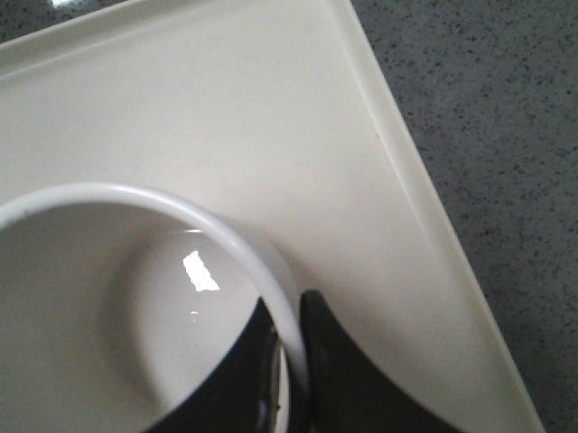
Can you tell me whether point (570, 155) or point (59, 291) is closer to the camera?
point (59, 291)
I'm checking: point (296, 36) further than 0.1 metres from the camera? Yes or no?
yes
Estimate the distance from the camera to point (536, 372).
approximately 0.198 metres
How far is point (217, 178) from point (296, 36)?
approximately 0.082 metres
Along the viewing direction, how far away is point (217, 178)?
approximately 0.214 metres
What's the camera's distance to point (227, 207)?
approximately 0.211 metres
Estimate the camera's range to point (214, 179).
approximately 0.214 metres
